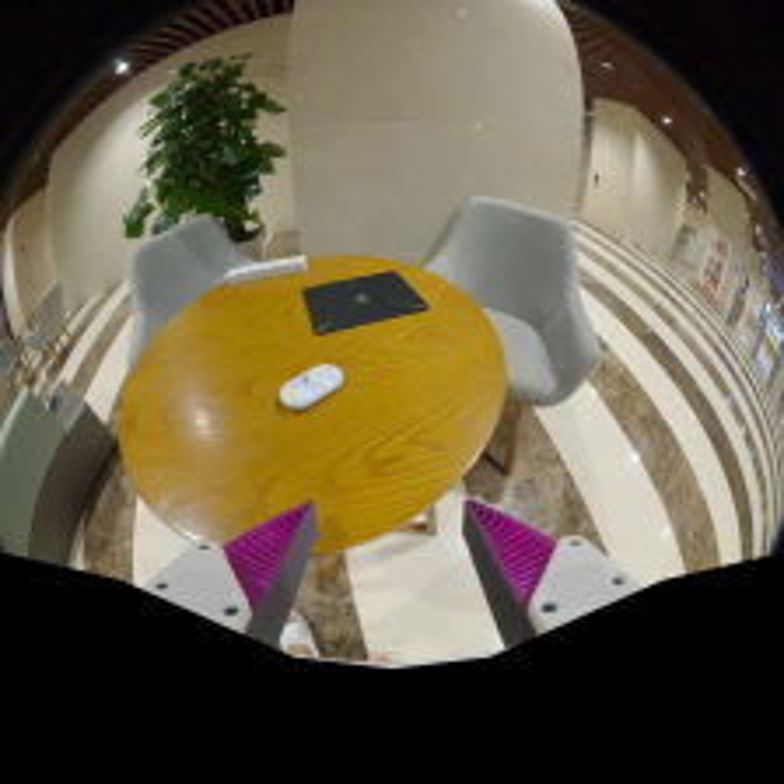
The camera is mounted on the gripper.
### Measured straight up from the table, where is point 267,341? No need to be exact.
~0 centimetres

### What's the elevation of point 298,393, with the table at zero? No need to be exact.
~2 centimetres

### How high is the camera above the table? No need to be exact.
~35 centimetres

